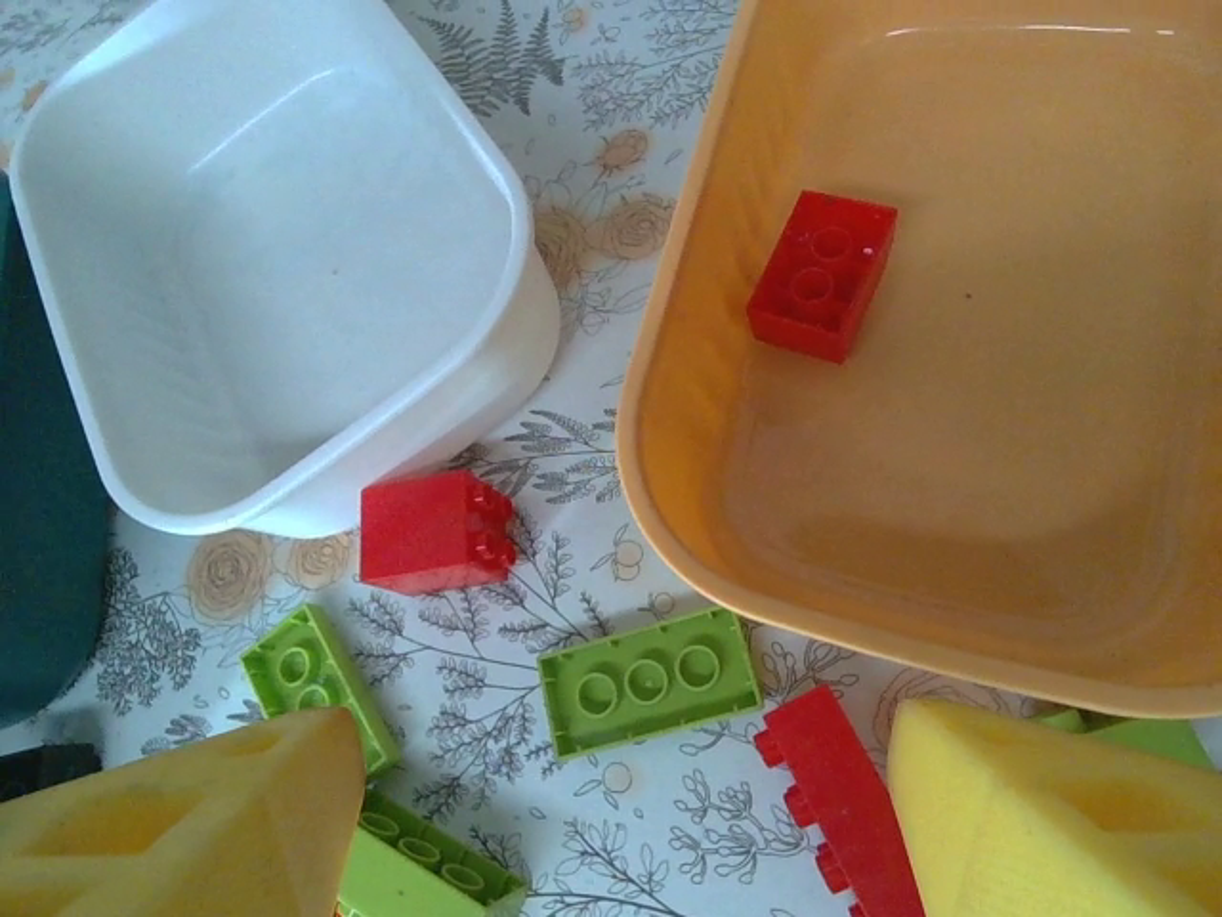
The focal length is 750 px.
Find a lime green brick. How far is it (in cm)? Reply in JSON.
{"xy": [680, 673], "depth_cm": 21.9}
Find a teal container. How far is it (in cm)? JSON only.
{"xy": [52, 497], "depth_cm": 27.9}
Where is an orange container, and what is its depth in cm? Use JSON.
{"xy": [982, 501], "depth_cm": 22.0}
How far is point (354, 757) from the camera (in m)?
0.093
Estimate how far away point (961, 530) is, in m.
0.220
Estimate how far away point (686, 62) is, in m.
0.308
